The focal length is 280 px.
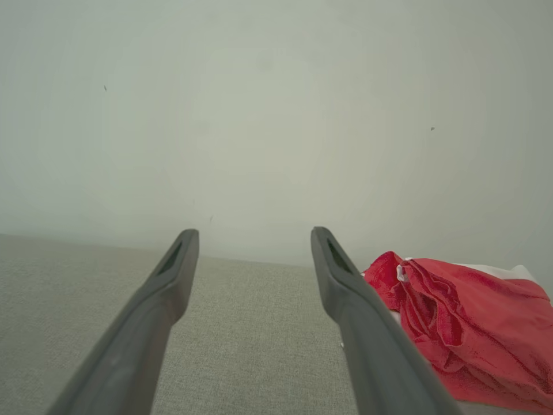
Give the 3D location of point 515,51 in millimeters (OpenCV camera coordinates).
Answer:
(355, -232, 437)

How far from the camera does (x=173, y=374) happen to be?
0.774 ft

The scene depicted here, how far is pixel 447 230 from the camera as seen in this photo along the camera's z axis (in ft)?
1.75

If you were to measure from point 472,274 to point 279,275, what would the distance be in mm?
233

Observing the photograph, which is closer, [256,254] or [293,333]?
[293,333]

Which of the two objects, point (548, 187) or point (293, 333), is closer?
point (293, 333)

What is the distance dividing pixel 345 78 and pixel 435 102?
5.85 inches

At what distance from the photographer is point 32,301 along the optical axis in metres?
0.31

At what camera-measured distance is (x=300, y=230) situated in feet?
1.86

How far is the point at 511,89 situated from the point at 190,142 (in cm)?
53.2

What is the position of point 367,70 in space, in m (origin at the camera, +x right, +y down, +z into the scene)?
(0.143, -0.216, 0.469)

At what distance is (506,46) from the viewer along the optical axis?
0.44 m

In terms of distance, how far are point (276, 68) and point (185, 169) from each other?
0.24m

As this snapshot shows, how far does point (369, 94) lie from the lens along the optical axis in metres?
0.48

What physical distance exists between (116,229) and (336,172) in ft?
1.57

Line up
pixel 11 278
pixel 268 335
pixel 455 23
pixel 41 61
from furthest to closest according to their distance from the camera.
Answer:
pixel 41 61 → pixel 455 23 → pixel 11 278 → pixel 268 335

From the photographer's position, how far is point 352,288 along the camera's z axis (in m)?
0.08

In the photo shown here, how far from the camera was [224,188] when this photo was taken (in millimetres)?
553

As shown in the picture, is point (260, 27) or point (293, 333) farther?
point (260, 27)

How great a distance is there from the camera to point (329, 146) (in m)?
0.51

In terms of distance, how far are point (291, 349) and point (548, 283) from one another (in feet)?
1.89

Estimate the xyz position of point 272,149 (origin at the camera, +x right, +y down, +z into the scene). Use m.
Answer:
(-0.009, -0.104, 0.522)

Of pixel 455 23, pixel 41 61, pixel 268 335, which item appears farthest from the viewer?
pixel 41 61
